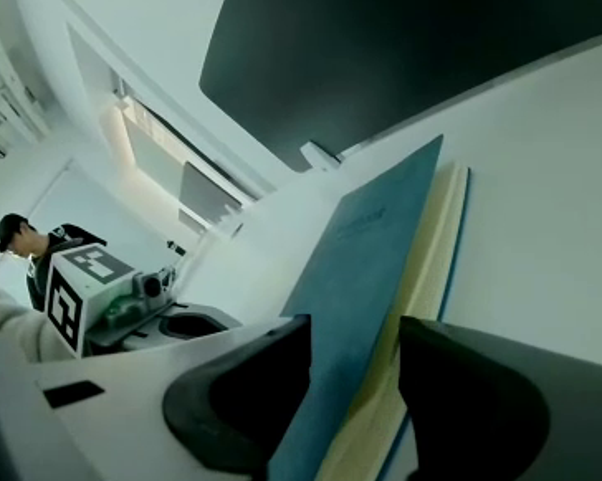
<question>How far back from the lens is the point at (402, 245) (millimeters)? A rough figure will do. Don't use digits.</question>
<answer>one hundred twenty-nine millimetres</answer>
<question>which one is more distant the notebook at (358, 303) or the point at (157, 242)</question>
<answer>the point at (157, 242)</answer>
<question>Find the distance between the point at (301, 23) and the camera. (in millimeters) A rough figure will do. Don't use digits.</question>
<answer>one hundred ninety-two millimetres</answer>
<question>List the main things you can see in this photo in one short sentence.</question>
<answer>I can see a blue-covered book, black gripper fingers, a white surface, a large dark panel, a device with black-and-white square markers, and a person in a dark cap.</answer>
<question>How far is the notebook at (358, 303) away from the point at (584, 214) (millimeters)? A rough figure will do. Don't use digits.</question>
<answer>one hundred twenty-four millimetres</answer>
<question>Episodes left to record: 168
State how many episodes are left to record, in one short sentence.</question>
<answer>There are 168 episodes left to record.</answer>
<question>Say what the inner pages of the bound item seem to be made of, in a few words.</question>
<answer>Cream-coloured paper</answer>
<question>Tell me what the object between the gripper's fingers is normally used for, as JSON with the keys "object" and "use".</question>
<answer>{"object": "notebook", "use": "writing or reading notes"}</answer>
